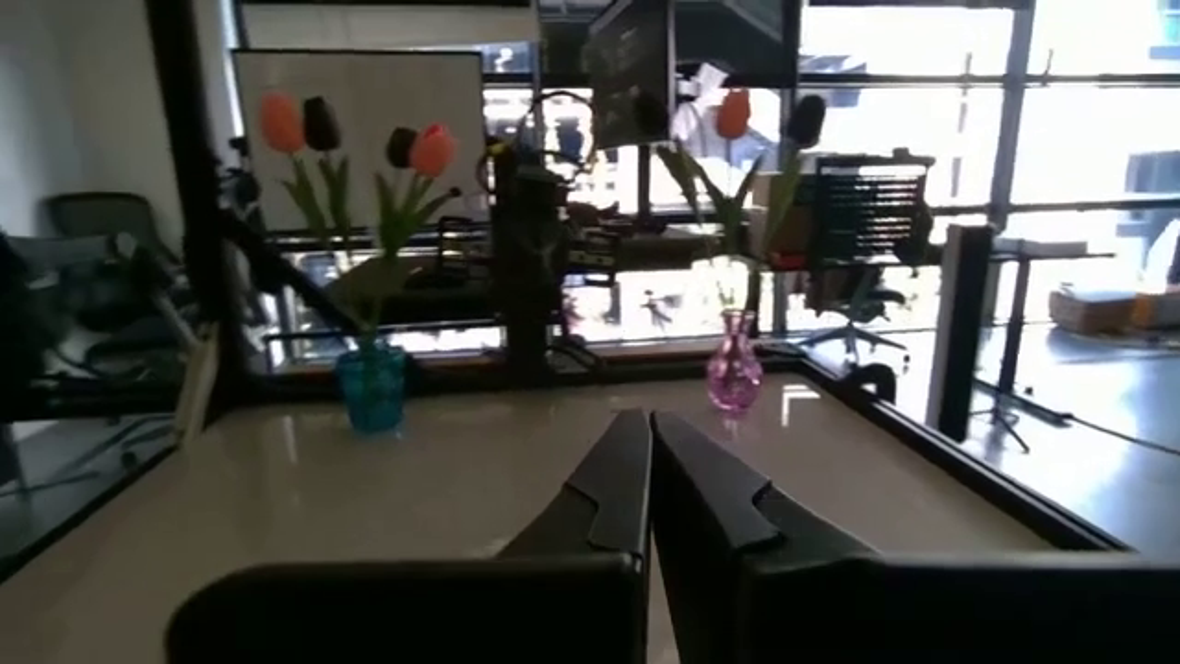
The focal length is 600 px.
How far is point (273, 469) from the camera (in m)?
0.556
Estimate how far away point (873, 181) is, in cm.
227.9
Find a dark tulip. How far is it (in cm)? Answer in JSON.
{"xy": [321, 130], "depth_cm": 52.7}
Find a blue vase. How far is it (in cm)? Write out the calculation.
Position in the image: (371, 367)
Endpoints: (342, 390), (402, 390)
Size in the image = 402 - 342 = 60 px
Physical size ≈ 6.2 cm
Depth = focal length · physical size / size in the image = 600 · 6.2 / 60 = 62.0 cm
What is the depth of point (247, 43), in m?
3.144
